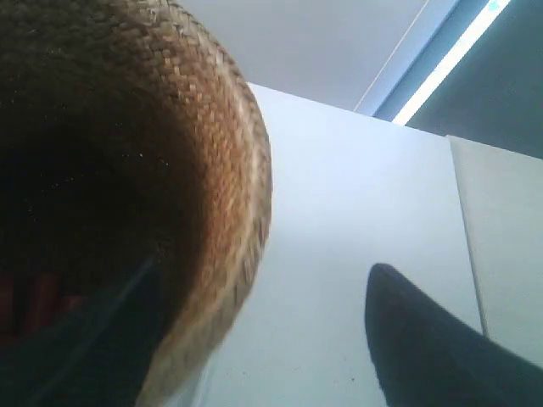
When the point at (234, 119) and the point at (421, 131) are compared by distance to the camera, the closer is the point at (234, 119).
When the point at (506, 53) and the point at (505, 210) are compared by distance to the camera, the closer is the point at (505, 210).
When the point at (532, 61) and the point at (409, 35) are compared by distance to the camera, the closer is the point at (532, 61).
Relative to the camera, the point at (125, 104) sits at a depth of 30.1 cm.
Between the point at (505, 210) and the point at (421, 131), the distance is 16.0 cm.
